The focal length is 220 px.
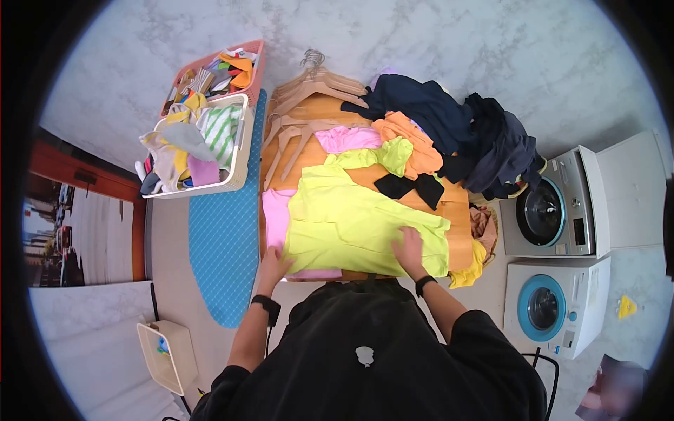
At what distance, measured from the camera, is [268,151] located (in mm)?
731

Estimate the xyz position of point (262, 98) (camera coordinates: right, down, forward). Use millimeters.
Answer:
(-344, -494, 676)

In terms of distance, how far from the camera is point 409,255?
593 mm

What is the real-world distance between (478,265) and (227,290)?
1101mm

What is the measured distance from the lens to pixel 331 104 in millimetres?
740

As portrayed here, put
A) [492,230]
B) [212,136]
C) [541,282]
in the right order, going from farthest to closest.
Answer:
1. [541,282]
2. [492,230]
3. [212,136]

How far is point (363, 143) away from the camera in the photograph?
702mm

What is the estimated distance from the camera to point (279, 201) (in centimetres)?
67.7

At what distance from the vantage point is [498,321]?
1.543 meters

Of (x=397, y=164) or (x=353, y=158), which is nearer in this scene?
(x=397, y=164)

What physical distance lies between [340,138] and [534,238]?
149.7 centimetres

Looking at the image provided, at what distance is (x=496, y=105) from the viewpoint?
0.666m

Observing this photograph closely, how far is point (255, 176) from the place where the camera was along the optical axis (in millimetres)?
648

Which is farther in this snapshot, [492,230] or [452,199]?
[492,230]

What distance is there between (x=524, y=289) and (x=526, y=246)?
1.085 feet

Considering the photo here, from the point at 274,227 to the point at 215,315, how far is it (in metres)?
0.385

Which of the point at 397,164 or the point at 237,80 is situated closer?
the point at 237,80

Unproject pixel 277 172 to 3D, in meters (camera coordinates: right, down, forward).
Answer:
(-0.264, -0.192, 0.716)

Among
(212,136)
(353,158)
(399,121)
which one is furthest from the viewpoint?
(353,158)

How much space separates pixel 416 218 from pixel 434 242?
10.7cm

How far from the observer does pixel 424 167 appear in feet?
2.211

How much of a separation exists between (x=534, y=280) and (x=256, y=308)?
176.9cm

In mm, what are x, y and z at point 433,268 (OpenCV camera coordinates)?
(291, 150, 725)
